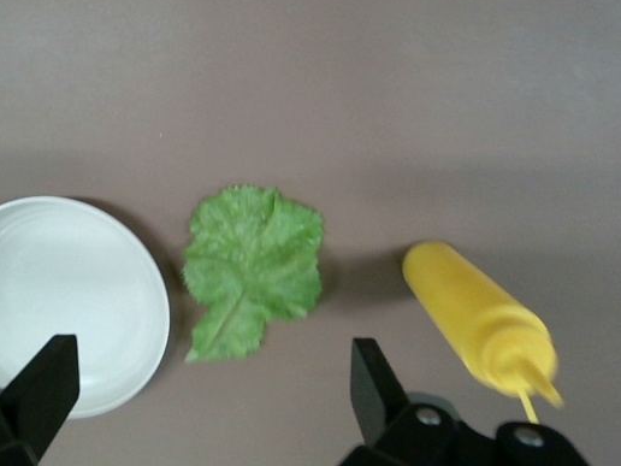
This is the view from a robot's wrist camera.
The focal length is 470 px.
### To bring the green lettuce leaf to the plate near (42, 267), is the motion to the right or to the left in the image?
left

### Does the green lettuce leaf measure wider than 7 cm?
yes

